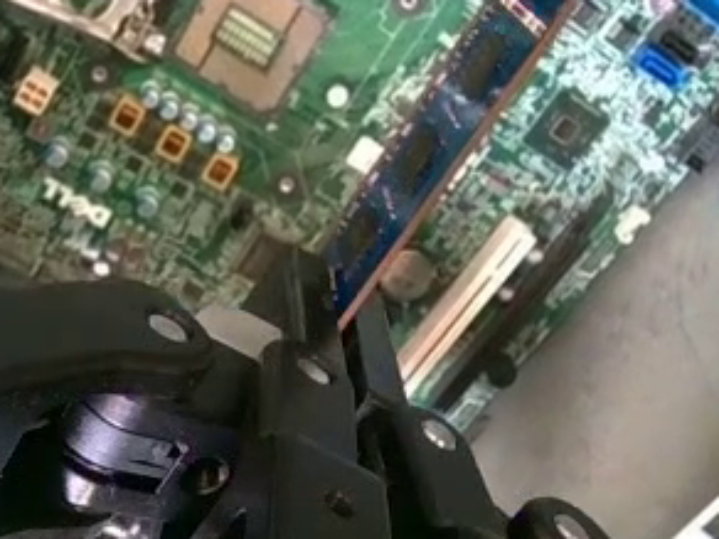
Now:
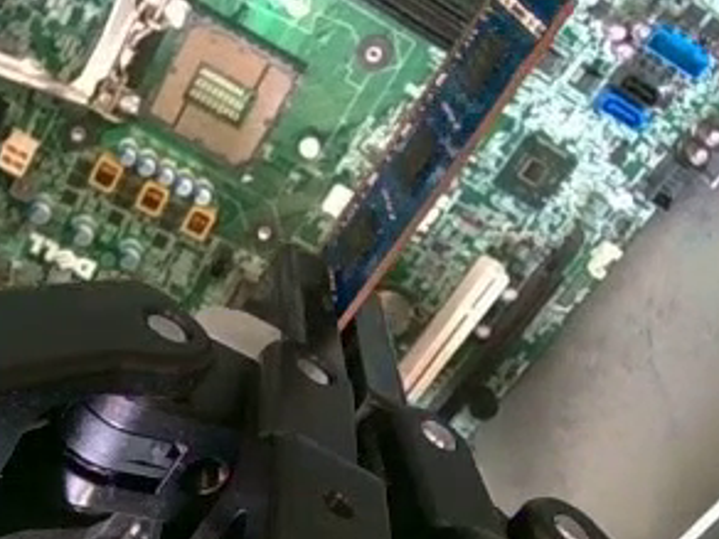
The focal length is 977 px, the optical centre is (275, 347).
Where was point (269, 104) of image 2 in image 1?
[298, 49]
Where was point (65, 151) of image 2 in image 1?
[85, 92]
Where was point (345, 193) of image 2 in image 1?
[373, 147]
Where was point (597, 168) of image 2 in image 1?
[629, 129]
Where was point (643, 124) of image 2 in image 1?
[679, 83]
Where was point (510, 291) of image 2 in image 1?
[536, 252]
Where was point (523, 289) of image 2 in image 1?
[548, 250]
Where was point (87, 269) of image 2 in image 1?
[101, 217]
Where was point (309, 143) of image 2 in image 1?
[337, 92]
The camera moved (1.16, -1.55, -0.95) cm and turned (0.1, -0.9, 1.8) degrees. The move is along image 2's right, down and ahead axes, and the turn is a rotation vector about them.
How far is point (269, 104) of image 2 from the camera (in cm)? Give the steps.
In image 1: (298, 49)
Lens distortion: small
Corrected for the turn = (298, 49) rotated by (-0.1, 0.9, -1.8) degrees = (304, 50)
Disparity in y = 50 − 104 = -54 px
Pixels from centre = 50 − 347 = -297 px
Depth = (focal length × move down − pixels from centre × move ahead) / disparity = (977 × (-1.55) − (-297) × (-0.95)) / (-54) = (-1514.35 − 282.15) / (-54) = -1796.5 / (-54) = 33.3 cm
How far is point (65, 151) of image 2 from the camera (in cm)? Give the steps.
In image 1: (85, 92)
Lens distortion: small
Corrected for the turn = (85, 92) rotated by (-0.1, 0.9, -1.8) degrees = (93, 100)
Disparity in y = 100 − 151 = -51 px
Pixels from centre = 100 − 347 = -247 px
Depth = (focal length × move down − pixels from centre × move ahead) / disparity = (977 × (-1.55) − (-247) × (-0.95)) / (-51) = (-1514.35 − 234.65) / (-51) = -1749 / (-51) = 34.3 cm
